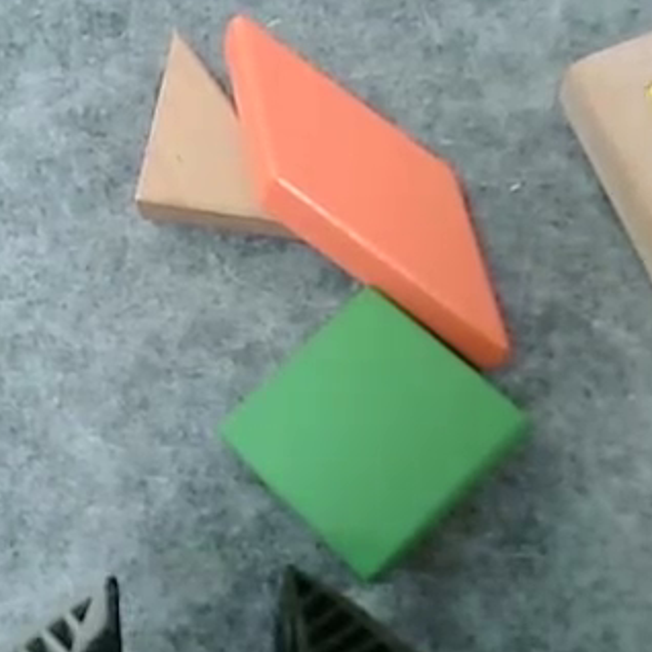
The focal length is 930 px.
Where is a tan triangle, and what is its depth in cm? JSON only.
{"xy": [187, 150], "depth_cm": 15.7}
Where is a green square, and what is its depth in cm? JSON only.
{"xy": [376, 433], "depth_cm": 13.6}
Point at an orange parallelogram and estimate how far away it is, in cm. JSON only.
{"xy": [361, 189], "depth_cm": 14.7}
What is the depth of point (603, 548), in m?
0.141
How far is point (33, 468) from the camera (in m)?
0.157
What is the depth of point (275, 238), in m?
0.160
